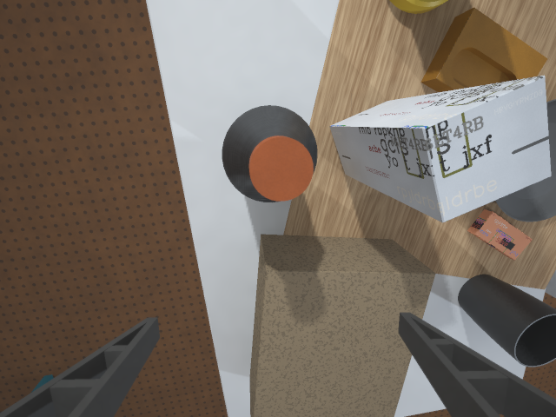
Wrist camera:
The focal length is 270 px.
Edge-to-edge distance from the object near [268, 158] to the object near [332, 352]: 8 centimetres
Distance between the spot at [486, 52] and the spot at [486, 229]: 21 centimetres
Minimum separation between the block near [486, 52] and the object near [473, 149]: 4 centimetres
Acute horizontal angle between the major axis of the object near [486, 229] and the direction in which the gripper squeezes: 32°
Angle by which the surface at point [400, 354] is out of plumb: 90°
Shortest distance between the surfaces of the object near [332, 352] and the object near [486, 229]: 11 centimetres
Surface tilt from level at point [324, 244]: 90°
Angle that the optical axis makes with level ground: 71°
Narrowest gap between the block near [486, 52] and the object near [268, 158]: 16 centimetres
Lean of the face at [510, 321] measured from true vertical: 1°
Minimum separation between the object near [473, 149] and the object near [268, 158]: 5 centimetres
